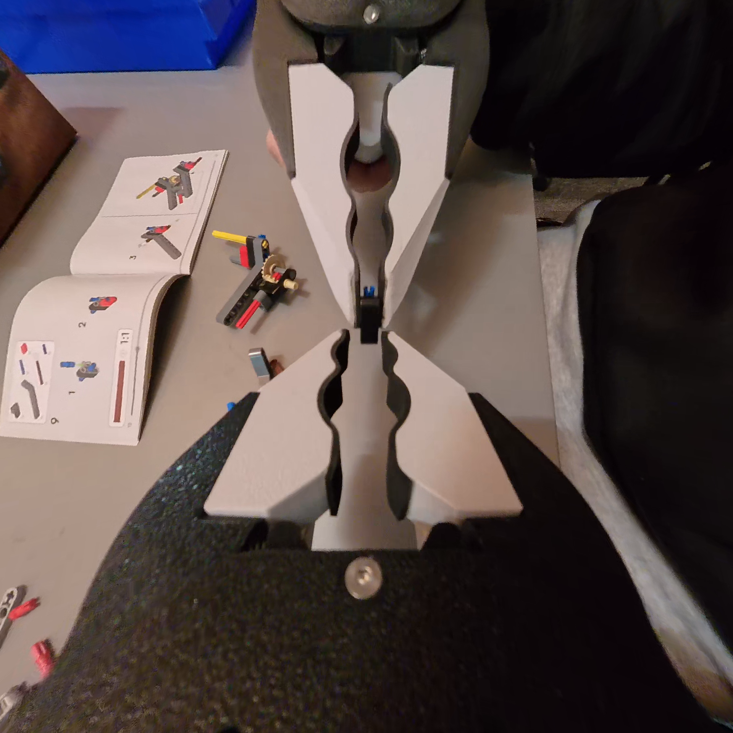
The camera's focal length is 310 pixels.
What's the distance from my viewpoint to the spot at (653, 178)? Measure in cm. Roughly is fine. Maybe 26 cm.
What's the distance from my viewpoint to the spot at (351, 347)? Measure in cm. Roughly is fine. Maybe 20 cm.
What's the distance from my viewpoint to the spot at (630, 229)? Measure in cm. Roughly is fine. Maybe 22 cm.
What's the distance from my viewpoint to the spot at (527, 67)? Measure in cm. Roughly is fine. Maybe 19 cm.
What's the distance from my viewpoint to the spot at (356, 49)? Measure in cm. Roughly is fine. Maybe 12 cm.
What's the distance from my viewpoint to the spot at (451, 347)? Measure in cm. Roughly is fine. Maybe 20 cm.
